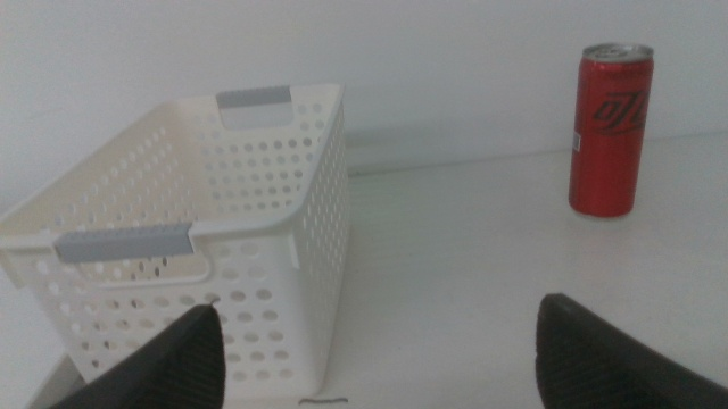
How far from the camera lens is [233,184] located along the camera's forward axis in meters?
0.51

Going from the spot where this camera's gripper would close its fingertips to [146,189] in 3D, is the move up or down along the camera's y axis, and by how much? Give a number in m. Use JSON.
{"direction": "up", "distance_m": 0.044}

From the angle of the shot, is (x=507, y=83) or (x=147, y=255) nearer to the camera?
(x=147, y=255)

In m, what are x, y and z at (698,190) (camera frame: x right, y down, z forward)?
(0.330, -0.014, 0.510)

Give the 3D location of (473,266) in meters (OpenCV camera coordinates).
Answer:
(0.092, 0.052, 0.432)

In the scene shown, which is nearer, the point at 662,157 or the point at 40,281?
the point at 40,281

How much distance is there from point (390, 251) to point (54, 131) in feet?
1.36

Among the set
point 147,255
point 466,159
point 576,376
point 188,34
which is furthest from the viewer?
point 466,159

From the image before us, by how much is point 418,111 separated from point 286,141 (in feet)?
0.57

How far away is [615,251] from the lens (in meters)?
0.43

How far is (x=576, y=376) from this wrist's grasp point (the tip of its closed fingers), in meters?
0.04

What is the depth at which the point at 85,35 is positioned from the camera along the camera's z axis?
53.7 cm

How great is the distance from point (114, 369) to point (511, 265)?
378 mm

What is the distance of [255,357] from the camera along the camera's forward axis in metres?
0.31

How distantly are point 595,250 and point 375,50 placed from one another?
29.8cm

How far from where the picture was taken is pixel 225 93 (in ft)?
1.54

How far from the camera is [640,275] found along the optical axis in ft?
1.31

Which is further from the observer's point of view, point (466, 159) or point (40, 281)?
point (466, 159)

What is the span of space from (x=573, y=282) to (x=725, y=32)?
36.4 cm

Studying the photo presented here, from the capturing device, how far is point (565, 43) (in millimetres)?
555

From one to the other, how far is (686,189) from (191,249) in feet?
1.58

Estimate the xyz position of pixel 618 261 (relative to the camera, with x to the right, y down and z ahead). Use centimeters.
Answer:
(20.6, 4.6, 42.0)

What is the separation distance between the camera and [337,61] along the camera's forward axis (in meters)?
0.56

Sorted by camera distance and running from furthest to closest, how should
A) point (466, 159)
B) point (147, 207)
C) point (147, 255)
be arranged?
point (466, 159)
point (147, 207)
point (147, 255)

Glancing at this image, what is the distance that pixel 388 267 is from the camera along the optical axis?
446 millimetres

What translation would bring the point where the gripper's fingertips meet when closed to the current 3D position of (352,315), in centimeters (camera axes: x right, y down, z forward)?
(-1.3, 5.4, 27.7)

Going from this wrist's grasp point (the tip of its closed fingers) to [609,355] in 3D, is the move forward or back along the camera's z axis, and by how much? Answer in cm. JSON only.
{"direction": "back", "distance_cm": 3.2}
